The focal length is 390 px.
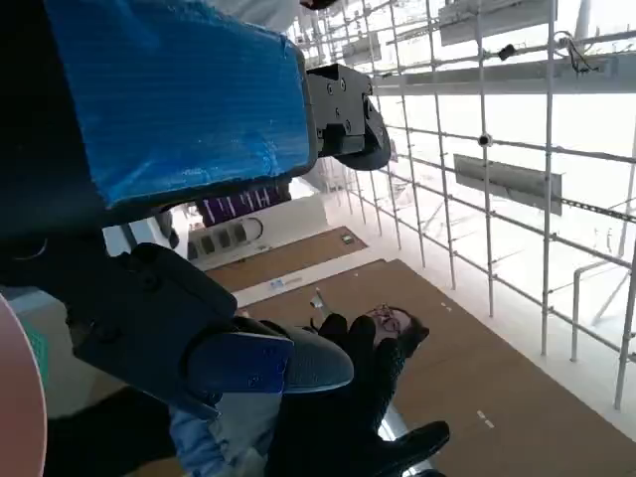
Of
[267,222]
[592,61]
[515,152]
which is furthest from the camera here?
[267,222]

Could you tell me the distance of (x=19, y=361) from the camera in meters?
0.295

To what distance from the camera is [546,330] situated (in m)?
2.921

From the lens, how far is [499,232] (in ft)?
11.049

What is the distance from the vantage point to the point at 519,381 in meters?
2.472

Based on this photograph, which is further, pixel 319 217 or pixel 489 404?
pixel 319 217

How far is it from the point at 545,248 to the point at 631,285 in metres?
0.627

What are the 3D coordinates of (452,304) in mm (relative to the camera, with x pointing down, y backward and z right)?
(542, -3318, 1159)

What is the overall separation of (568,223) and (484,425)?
151.8 centimetres

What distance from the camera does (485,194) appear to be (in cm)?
331.6

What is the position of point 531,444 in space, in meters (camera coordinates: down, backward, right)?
(1.101, -2.083, 1.158)

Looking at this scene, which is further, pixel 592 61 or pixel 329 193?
pixel 329 193

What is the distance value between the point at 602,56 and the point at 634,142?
0.509 meters

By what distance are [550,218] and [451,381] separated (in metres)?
1.383

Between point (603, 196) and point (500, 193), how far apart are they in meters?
0.809

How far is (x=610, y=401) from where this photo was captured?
2.332 meters

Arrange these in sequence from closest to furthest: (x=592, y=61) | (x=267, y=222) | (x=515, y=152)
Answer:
1. (x=592, y=61)
2. (x=515, y=152)
3. (x=267, y=222)

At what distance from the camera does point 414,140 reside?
13.219 feet

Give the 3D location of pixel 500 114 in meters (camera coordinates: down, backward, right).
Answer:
(-0.949, -2.908, 1.379)

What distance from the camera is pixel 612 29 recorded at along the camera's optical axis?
2040 mm

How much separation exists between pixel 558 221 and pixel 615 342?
35.18 inches

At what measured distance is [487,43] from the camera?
2.753 meters

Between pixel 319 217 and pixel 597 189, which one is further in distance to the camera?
pixel 319 217
